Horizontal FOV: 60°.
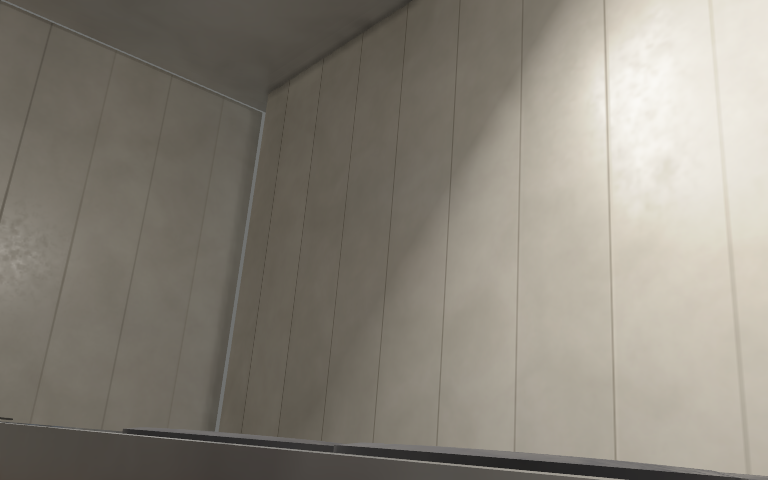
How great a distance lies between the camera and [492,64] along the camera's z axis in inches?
90.06

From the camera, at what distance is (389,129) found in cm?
265.4

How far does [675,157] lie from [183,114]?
8.571 ft

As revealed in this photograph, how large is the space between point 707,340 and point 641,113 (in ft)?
2.076

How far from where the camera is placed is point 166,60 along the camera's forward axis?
3.363 m

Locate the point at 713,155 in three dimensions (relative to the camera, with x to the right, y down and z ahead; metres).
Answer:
(0.790, -0.203, 1.601)

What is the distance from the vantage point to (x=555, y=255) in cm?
187.9

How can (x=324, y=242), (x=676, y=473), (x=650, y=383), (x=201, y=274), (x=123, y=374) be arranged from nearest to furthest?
1. (x=676, y=473)
2. (x=650, y=383)
3. (x=324, y=242)
4. (x=123, y=374)
5. (x=201, y=274)

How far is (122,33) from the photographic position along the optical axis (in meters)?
3.165

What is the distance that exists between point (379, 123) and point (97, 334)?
160.4 cm

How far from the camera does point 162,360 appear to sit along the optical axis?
3213 mm

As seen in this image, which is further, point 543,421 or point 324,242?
point 324,242

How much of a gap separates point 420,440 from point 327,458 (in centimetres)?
197.9

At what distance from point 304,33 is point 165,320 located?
152.4cm

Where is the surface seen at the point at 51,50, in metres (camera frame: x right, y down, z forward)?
(-1.560, -0.889, 3.133)

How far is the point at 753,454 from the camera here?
1370mm

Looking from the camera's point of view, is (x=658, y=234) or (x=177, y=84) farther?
(x=177, y=84)

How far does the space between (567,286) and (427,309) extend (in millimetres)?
544

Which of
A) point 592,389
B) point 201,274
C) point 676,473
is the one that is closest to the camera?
point 676,473

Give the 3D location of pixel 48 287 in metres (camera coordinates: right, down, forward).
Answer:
(-1.477, 0.209, 2.939)

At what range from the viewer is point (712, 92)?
164.5 centimetres

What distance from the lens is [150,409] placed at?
3134 mm

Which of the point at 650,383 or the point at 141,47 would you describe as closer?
the point at 650,383
